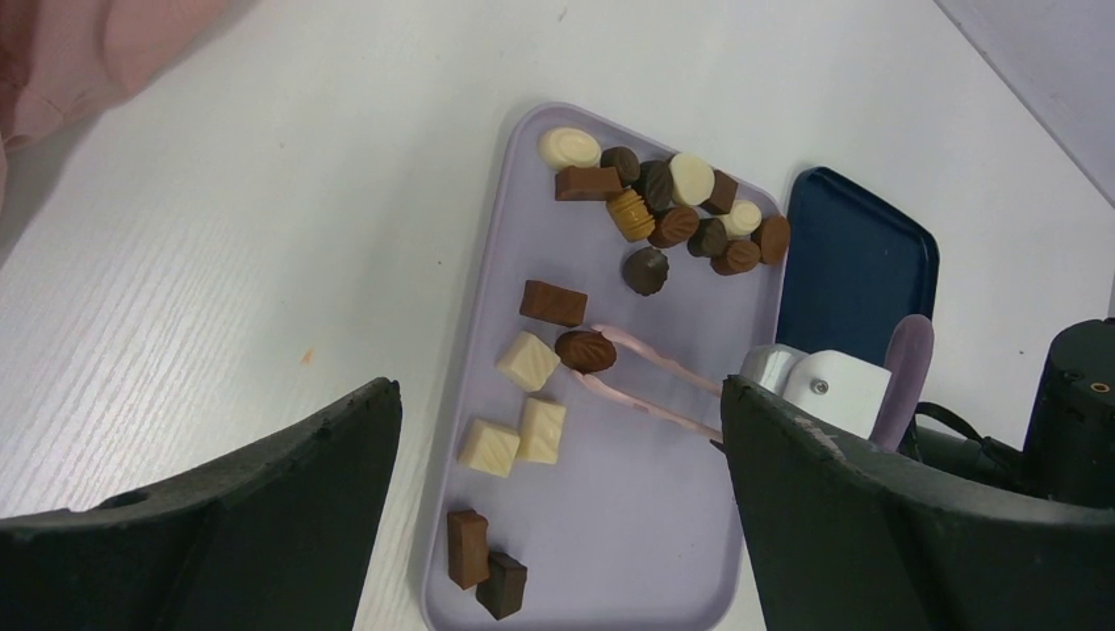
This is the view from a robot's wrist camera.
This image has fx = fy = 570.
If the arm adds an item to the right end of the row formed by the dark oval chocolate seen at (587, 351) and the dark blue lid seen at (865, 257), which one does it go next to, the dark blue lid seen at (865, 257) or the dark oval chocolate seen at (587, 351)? the dark blue lid
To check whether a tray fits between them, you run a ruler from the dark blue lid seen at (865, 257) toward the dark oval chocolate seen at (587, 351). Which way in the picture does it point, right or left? left
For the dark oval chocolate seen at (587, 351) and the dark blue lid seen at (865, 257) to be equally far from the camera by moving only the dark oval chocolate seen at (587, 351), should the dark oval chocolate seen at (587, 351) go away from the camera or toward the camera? away from the camera
